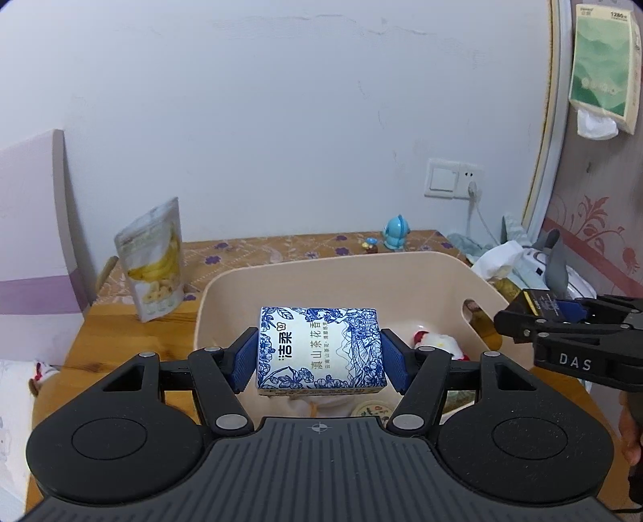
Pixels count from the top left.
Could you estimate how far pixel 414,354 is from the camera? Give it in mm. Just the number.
106
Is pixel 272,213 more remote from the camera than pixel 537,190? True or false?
false
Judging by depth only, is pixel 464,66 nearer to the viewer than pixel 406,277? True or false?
false
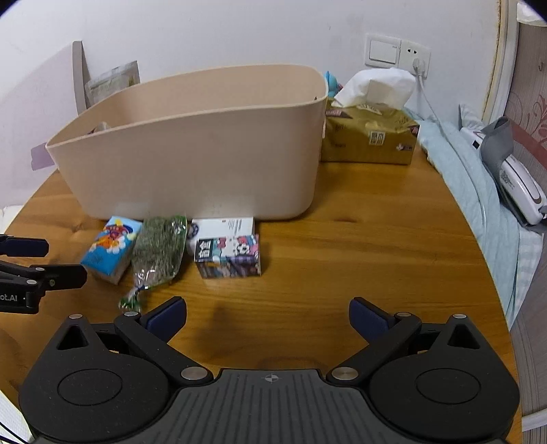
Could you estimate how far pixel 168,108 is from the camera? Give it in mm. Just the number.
325
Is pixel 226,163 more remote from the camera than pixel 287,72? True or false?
false
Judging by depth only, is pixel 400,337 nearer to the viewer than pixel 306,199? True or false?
true
